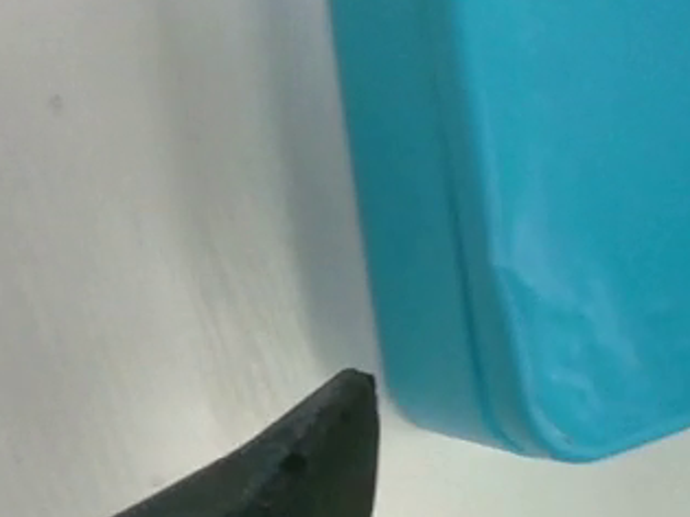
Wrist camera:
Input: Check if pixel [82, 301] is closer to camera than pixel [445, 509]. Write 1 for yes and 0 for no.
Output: 1
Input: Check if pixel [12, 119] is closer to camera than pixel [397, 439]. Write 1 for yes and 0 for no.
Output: 1
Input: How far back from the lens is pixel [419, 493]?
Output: 282 mm
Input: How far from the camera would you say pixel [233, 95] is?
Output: 262 mm
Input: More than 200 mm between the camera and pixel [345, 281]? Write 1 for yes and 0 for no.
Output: 1
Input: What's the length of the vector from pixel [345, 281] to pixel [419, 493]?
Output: 67 mm
